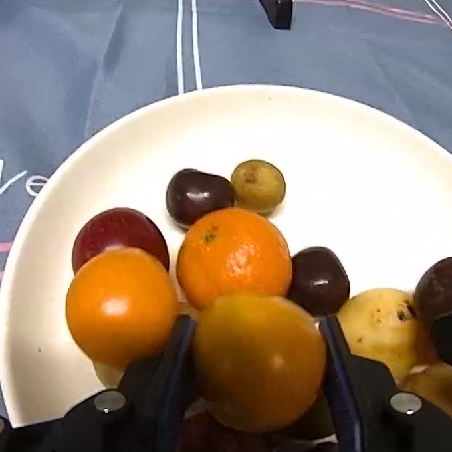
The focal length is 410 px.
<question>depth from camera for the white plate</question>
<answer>9.0 inches</answer>
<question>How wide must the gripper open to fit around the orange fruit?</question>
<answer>1.3 inches</answer>
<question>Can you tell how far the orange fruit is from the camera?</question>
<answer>3.6 inches</answer>
